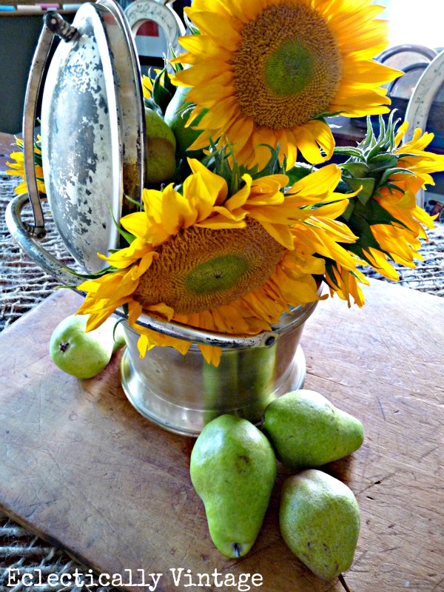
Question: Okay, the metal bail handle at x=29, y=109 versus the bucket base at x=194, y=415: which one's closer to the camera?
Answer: metal bail handle

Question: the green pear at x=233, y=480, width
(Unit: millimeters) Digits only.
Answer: 61

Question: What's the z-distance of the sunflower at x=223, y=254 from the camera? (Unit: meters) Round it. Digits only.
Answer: 0.44

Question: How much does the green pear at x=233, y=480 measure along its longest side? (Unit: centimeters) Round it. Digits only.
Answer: 10

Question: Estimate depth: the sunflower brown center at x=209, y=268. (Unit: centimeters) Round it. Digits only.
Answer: 44

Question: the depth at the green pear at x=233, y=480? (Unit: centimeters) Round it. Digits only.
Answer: 48

